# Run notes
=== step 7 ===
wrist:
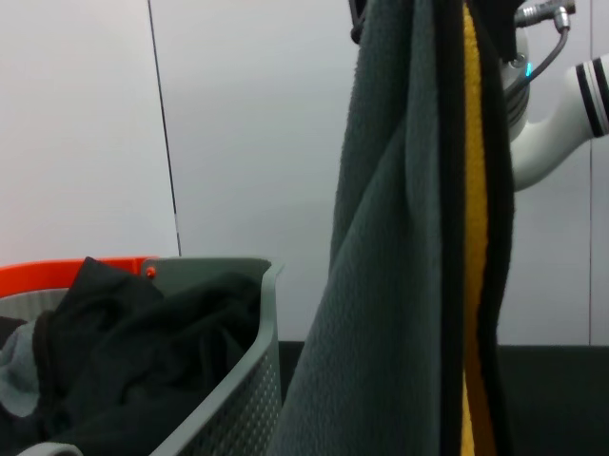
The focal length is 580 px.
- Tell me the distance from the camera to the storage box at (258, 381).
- about 0.349 m
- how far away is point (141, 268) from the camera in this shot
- about 0.482 m
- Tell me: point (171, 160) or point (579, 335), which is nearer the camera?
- point (171, 160)
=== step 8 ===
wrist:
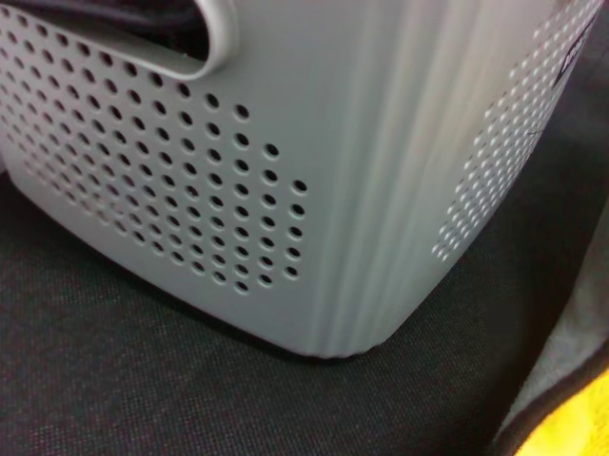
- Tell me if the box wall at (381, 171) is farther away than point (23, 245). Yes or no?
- no
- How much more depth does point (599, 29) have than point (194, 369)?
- about 0.306 m
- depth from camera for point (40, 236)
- about 0.296 m
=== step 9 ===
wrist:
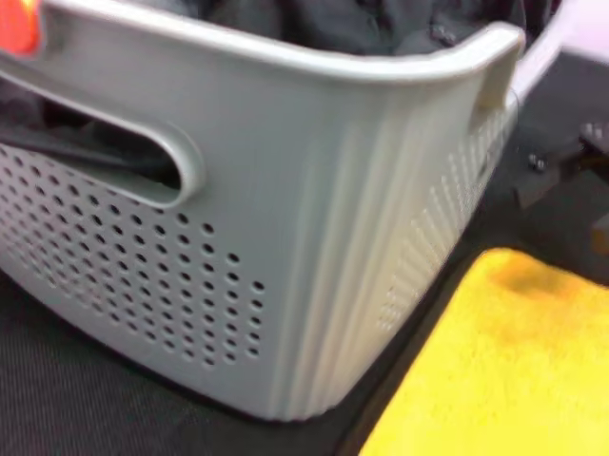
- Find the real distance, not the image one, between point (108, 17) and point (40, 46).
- about 0.030 m
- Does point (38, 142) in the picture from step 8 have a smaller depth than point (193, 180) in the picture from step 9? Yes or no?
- no
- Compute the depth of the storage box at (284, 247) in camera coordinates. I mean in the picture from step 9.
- about 0.197 m
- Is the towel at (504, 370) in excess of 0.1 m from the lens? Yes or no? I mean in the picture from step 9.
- yes
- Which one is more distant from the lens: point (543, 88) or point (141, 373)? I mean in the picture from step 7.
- point (543, 88)
